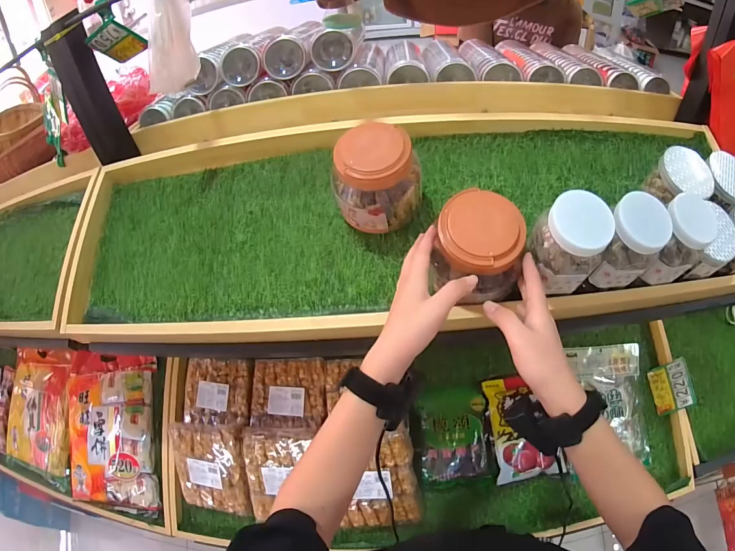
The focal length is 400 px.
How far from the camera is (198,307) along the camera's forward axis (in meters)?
0.552

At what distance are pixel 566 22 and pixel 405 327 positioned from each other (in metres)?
1.177

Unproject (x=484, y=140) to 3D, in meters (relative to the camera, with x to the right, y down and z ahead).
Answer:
(0.182, -0.217, 0.592)

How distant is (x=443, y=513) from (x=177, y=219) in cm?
73.5

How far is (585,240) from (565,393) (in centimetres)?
15.2

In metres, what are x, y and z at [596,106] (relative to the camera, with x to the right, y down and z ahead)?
(0.427, -0.328, 0.621)

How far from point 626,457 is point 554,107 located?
0.608 meters

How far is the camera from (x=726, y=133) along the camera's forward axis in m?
0.478

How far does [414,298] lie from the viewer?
371 millimetres

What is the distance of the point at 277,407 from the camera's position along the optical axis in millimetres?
793

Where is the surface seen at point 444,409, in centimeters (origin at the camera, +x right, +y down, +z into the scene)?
(15.2, 27.6, 77.3)

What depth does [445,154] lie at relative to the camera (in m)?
0.591

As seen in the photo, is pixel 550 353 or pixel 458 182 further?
pixel 458 182

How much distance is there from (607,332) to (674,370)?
0.642 feet

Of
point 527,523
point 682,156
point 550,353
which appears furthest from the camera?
point 527,523

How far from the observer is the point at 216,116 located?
0.669 m

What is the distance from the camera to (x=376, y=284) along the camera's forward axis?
1.731ft

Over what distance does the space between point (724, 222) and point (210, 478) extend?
3.340 ft

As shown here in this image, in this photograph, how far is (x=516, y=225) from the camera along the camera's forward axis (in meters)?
0.400

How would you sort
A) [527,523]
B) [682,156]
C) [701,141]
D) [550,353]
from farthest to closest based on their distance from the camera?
[527,523]
[701,141]
[682,156]
[550,353]

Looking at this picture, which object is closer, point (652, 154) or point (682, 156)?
point (682, 156)

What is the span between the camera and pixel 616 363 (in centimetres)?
76.2
